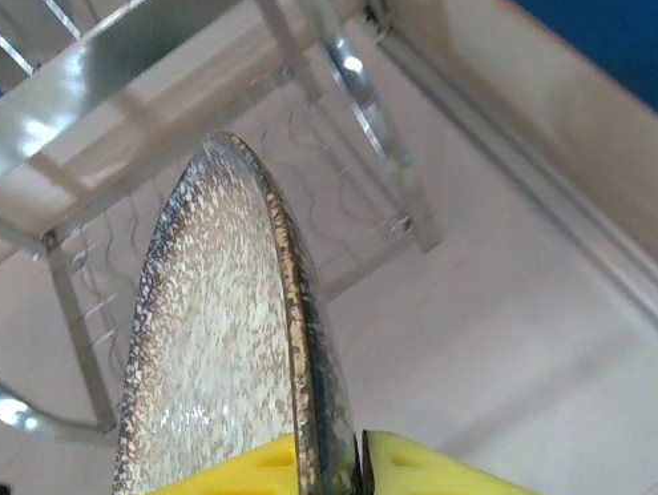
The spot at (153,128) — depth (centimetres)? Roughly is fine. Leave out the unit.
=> 73
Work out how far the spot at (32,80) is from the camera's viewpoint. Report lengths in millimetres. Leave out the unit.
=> 252
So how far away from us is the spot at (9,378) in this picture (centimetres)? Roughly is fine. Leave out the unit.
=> 65
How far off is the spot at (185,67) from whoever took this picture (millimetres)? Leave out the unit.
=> 683
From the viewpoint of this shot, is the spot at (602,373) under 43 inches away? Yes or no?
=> Yes
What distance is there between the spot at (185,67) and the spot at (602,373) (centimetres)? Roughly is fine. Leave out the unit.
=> 59
